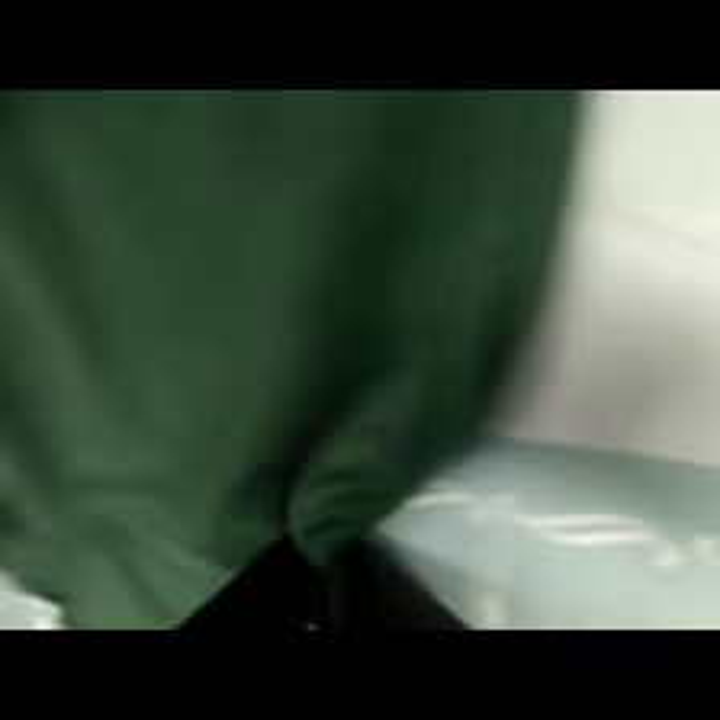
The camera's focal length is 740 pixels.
The surface at (x=297, y=413) and the surface at (x=686, y=477) are 8 centimetres apart.
Checking the surface at (x=239, y=490) against the surface at (x=657, y=509), the one with less depth is the surface at (x=657, y=509).
The range from the camera to the surface at (x=448, y=306) is 13 centimetres.
Between the surface at (x=686, y=477) and the surface at (x=297, y=413), the object deeper in the scene is the surface at (x=297, y=413).
The surface at (x=570, y=380) sits 13 centimetres from the camera.
The segment joining the surface at (x=239, y=490) and the surface at (x=448, y=306) has a length of 8 centimetres.
Between the surface at (x=570, y=380) and the surface at (x=570, y=220), the distance is 3 centimetres.
